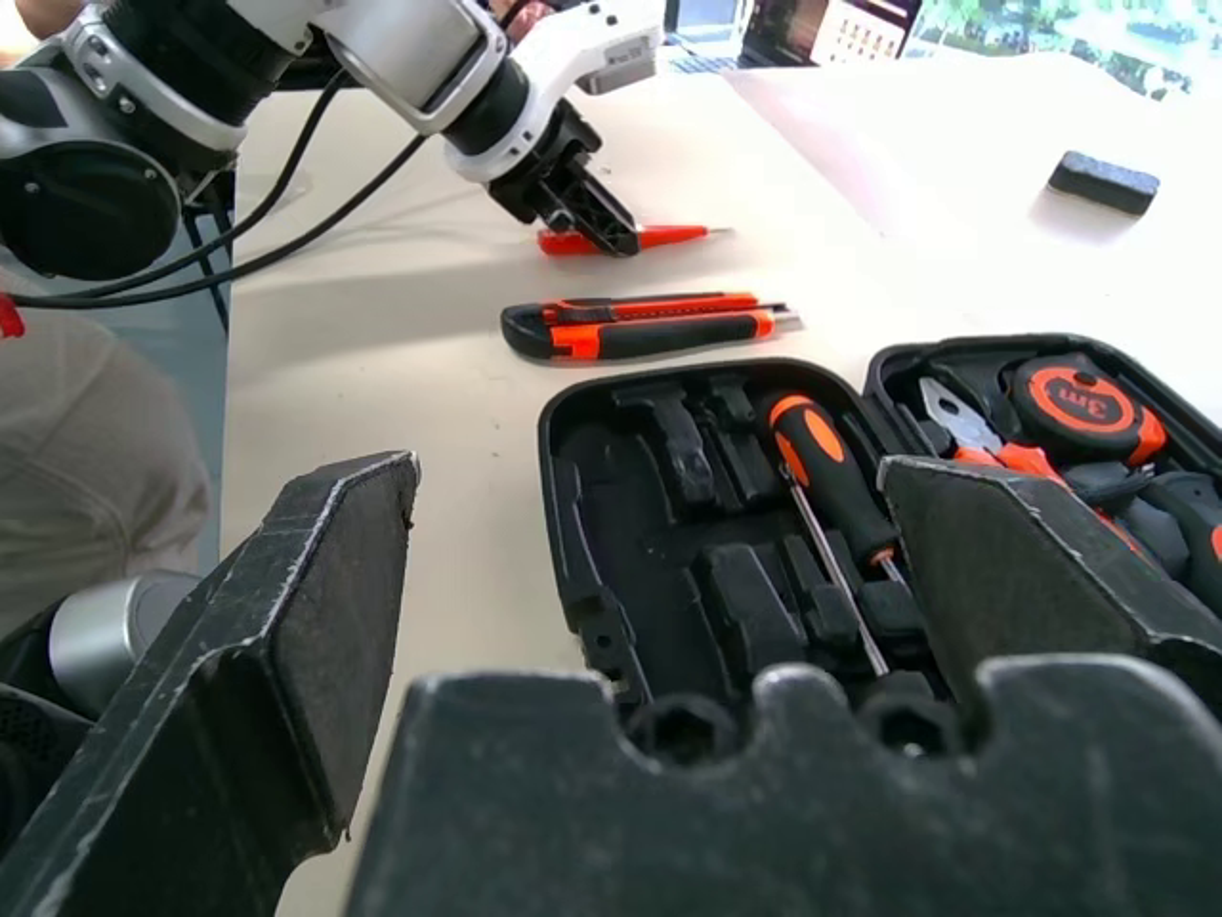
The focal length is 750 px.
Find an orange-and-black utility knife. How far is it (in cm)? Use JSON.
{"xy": [642, 325], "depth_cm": 37.2}
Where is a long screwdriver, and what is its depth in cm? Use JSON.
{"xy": [812, 447], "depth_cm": 29.9}
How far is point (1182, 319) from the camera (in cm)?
39.5
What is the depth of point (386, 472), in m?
0.089
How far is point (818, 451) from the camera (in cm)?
29.7
